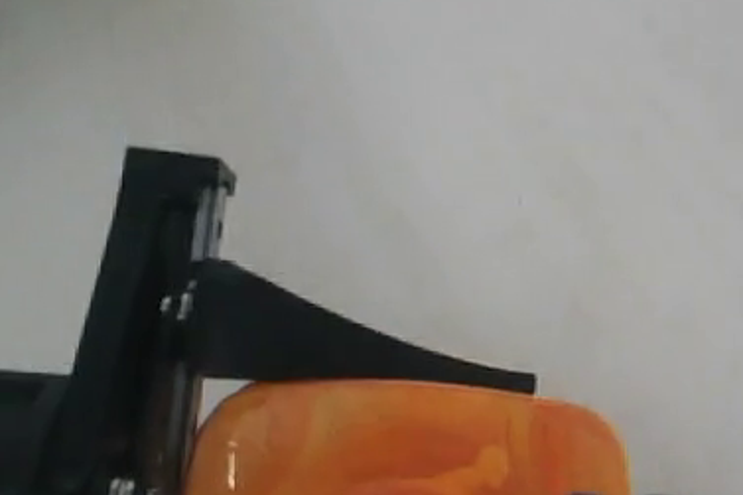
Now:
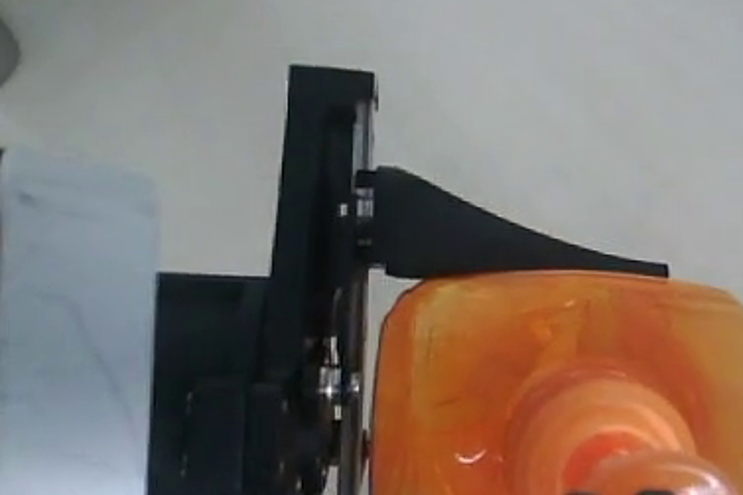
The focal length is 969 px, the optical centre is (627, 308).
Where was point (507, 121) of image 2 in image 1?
[455, 181]
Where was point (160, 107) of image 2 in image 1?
[107, 121]
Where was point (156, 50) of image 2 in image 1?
[113, 60]
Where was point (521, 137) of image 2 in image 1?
[467, 200]
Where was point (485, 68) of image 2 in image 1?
[442, 122]
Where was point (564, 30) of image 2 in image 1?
[527, 93]
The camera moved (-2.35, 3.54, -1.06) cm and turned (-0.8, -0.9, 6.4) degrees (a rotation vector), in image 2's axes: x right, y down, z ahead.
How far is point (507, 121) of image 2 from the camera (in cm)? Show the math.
In image 1: (455, 181)
Lens distortion: small
Without the rotation = (455, 181) rotated by (0.8, 0.9, -6.4) degrees = (457, 187)
Parallax in y = 187 - 121 = 66 px
Pixels from centre = 187 - 308 = -121 px
Depth = (focal length · move down - pixels from centre · move ahead) / parallax = (969 · 3.54 - (-121) · (-1.06)) / 66 = (3430.26 - 128.26) / 66 = 3302 / 66 = 50.0 cm
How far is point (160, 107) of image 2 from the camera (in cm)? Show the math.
In image 1: (107, 121)
Lens distortion: small
Without the rotation = (107, 121) rotated by (0.8, 0.9, -6.4) degrees = (107, 167)
Parallax in y = 167 - 107 = 60 px
Pixels from centre = 167 - 308 = -141 px
Depth = (focal length · move down - pixels from centre · move ahead) / parallax = (969 · 3.54 - (-141) · (-1.06)) / 60 = (3430.26 - 149.46) / 60 = 3280.8 / 60 = 54.7 cm
